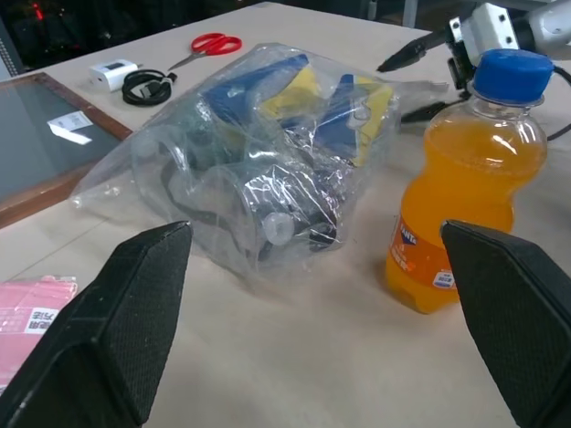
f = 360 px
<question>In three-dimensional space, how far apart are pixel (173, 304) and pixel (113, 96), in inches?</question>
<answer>Approx. 18.2 inches.</answer>
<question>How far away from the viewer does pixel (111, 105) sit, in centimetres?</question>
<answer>Approx. 44.4 centimetres.</answer>
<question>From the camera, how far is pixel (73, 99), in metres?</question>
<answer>Approx. 0.455 metres.</answer>
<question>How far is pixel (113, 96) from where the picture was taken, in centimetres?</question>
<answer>Approx. 46.6 centimetres.</answer>
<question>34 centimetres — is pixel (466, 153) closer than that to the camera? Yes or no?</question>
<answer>Yes.</answer>
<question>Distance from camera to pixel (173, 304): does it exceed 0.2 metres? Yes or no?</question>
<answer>No.</answer>
